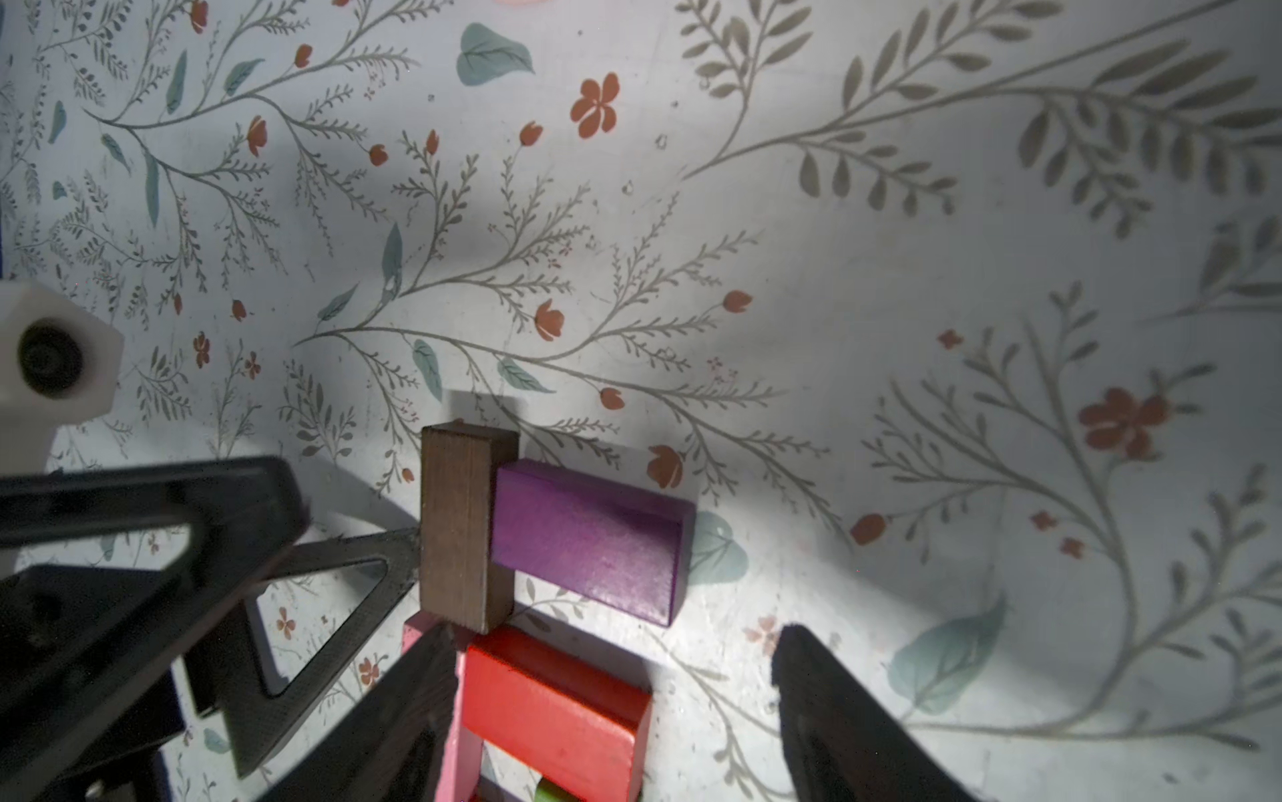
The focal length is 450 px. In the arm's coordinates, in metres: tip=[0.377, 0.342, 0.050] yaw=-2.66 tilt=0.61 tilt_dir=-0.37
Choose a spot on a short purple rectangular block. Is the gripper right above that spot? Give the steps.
Short purple rectangular block: at (589, 542)
Where the gripper would land: (662, 600)
Error right in the picture ≈ -0.021 m
Error up in the picture ≈ 0.011 m
Picture right, in the arm's axes = (cos(yaw), sin(yaw)) = (cos(-2.66), sin(-2.66)) = (-0.886, -0.463)
Picture up, in the arm's axes = (-sin(yaw), cos(yaw)) = (0.463, -0.886)
Move = error right × picture right + error up × picture up = -0.021 × (-0.886, -0.463) + 0.011 × (0.463, -0.886) = (0.024, 0.000) m
Goal = tip + move = (0.377, 0.342) + (0.024, 0.000) = (0.401, 0.342) m
Length of the move = √(0.024² + 0.000²) = 0.024 m
Lined up (within 0.02 m)? 0.024 ≥ 0.02, so no
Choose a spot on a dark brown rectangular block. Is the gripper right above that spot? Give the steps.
Dark brown rectangular block: at (461, 528)
Where the gripper would land: (662, 600)
Error right in the picture ≈ -0.069 m
Error up in the picture ≈ 0.009 m
Picture right, in the arm's axes = (cos(yaw), sin(yaw)) = (cos(-2.66), sin(-2.66)) = (-0.886, -0.463)
Picture up, in the arm's axes = (-sin(yaw), cos(yaw)) = (0.463, -0.886)
Move = error right × picture right + error up × picture up = -0.069 × (-0.886, -0.463) + 0.009 × (0.463, -0.886) = (0.065, 0.024) m
Goal = tip + move = (0.377, 0.342) + (0.065, 0.024) = (0.442, 0.366) m
Length of the move = √(0.065² + 0.024²) = 0.069 m
Lined up (within 0.02 m)? 0.069 ≥ 0.02, so no
